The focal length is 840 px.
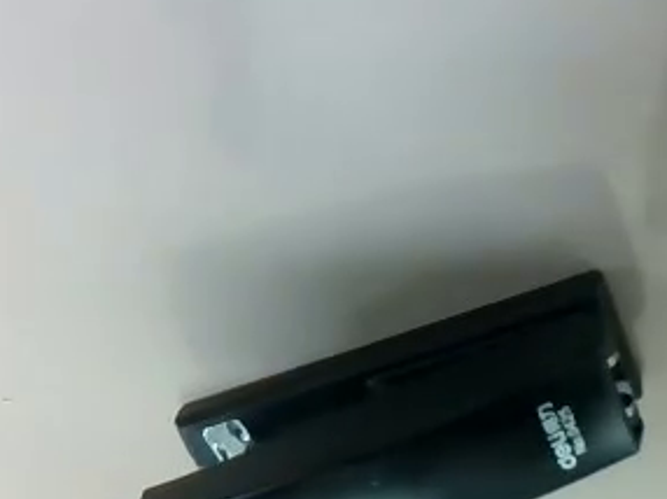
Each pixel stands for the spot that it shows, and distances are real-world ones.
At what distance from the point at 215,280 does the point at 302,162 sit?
0.040 meters

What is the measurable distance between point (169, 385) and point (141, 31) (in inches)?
3.82

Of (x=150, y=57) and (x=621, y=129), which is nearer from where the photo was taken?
(x=621, y=129)

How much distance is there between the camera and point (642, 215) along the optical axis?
0.177 m

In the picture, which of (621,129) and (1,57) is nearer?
(621,129)

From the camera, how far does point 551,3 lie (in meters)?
0.165

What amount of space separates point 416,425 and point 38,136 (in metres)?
0.122

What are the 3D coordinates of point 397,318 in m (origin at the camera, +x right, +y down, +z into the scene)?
(0.015, 0.017, 0.203)

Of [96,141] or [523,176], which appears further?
[96,141]

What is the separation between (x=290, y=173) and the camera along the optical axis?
0.641ft

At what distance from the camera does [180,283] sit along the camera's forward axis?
0.215m

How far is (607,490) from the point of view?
0.207 metres

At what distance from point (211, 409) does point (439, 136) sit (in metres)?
0.093

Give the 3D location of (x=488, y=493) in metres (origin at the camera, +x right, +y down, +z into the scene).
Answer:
(0.031, 0.049, 0.163)

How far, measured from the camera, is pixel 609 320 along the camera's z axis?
0.572ft

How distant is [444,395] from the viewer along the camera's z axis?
0.169 metres

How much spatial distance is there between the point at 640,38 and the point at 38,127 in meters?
0.146

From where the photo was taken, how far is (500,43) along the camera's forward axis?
0.171 m

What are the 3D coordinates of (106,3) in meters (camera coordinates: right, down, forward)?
(-0.054, -0.059, 0.190)

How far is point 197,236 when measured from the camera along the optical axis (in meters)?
0.208
